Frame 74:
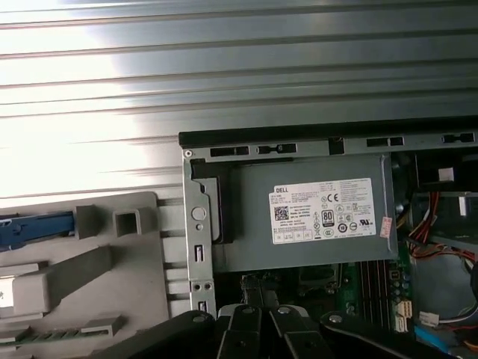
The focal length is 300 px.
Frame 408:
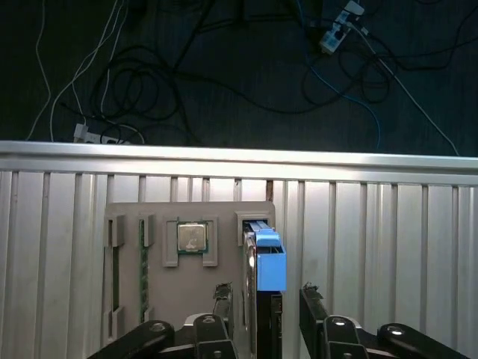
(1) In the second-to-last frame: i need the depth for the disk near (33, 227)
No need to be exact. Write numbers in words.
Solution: twenty-six centimetres
